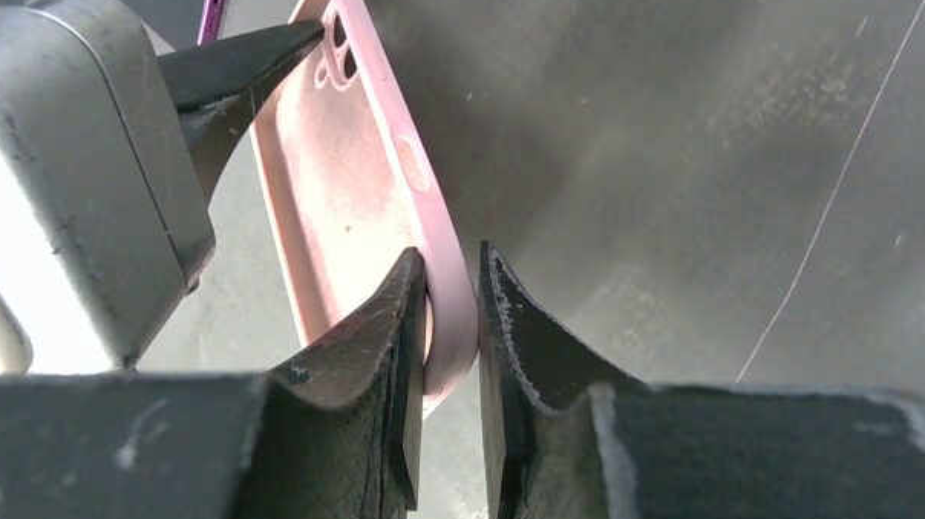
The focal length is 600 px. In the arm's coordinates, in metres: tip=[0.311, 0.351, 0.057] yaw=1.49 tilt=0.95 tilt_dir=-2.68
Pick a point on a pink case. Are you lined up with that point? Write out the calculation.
Pink case: pixel (354, 196)
Spot straight below the gripper: (538, 235)
Error right in the image ~ -0.065 m
Error up in the image ~ 0.008 m
Image right, in the arm's axes = (cos(yaw), sin(yaw)) = (cos(1.49), sin(1.49)) = (0.081, 0.997)
Image up, in the arm's axes = (-sin(yaw), cos(yaw)) = (-0.997, 0.081)
Move = error right * image right + error up * image up = -0.065 * (0.081, 0.997) + 0.008 * (-0.997, 0.081) = (-0.013, -0.064) m
New position = tip + move = (0.311, 0.351) + (-0.013, -0.064) = (0.298, 0.287) m
Length of the move = sqrt((-0.013)**2 + (-0.064)**2) = 0.065 m
Lined up (within 0.02 m)? 0.065 >= 0.02, so no
